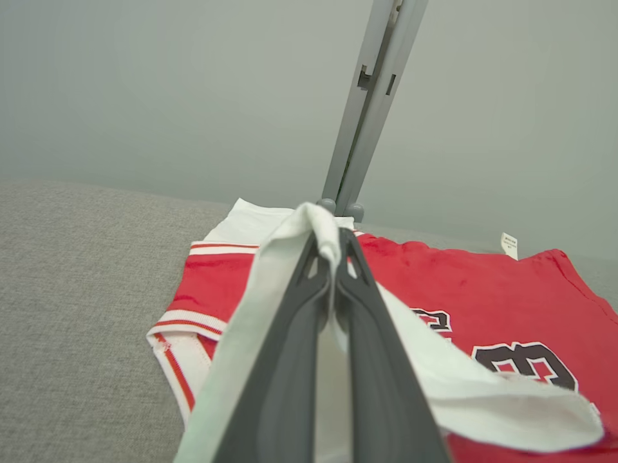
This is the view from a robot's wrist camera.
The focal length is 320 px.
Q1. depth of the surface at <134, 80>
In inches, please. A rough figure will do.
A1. 19 inches

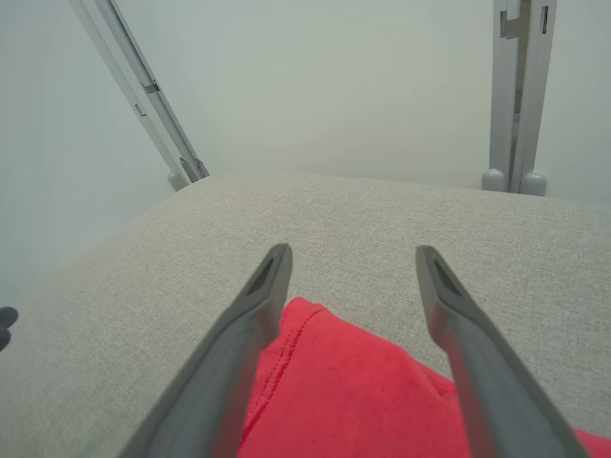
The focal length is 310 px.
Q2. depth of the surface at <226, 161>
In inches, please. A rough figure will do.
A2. 42 inches

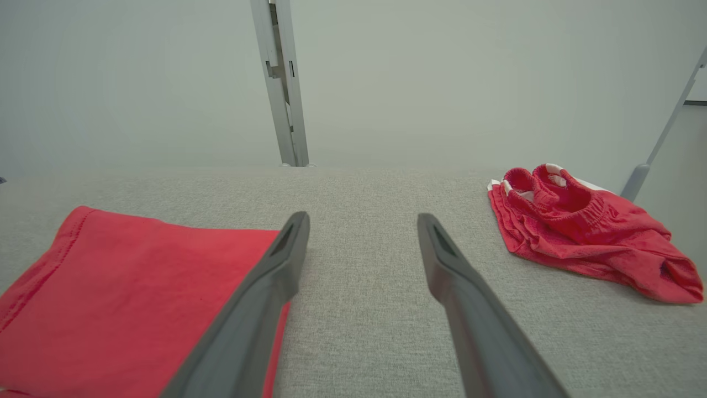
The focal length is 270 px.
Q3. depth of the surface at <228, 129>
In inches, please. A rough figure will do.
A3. 28 inches

